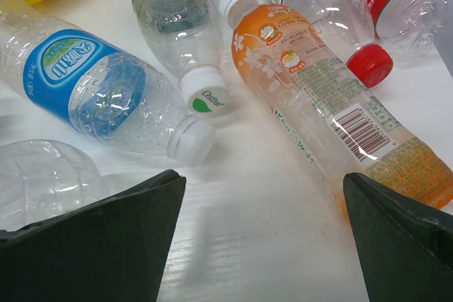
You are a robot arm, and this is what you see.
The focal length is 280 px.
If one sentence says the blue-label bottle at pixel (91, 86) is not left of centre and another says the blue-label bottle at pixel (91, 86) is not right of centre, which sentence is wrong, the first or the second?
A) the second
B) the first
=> B) the first
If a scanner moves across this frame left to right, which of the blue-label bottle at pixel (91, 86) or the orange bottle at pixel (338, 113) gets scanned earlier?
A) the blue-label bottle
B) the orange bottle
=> A) the blue-label bottle
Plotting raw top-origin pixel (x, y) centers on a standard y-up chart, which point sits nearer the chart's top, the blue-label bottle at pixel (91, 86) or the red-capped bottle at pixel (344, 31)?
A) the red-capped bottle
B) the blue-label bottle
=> B) the blue-label bottle
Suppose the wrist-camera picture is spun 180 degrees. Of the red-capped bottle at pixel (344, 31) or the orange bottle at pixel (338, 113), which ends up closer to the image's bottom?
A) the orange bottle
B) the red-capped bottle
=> B) the red-capped bottle
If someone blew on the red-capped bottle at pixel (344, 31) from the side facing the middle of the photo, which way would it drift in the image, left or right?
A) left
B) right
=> B) right
